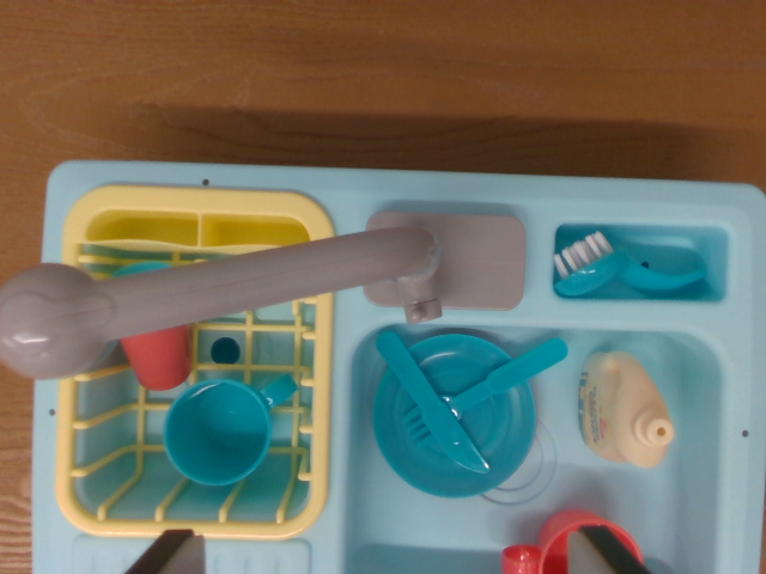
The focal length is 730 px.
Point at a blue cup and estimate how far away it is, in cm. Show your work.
Position in the image: (216, 433)
Opposite edges: (228, 380), (233, 482)
Apparent size = √((233 - 228)² + (482 - 380)²) = 102 px
Physical size ≈ 5.8 cm
Distance from the camera = focal length · physical size / apparent size = 730 · 5.8 / 102 = 41.5 cm
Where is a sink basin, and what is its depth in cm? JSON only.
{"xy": [700, 478], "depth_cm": 41.9}
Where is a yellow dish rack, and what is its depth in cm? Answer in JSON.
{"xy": [305, 478], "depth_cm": 38.3}
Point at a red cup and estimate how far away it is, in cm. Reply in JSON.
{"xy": [552, 539], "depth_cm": 42.1}
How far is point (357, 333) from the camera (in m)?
0.389
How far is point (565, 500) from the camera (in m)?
0.452
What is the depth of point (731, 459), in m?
0.396
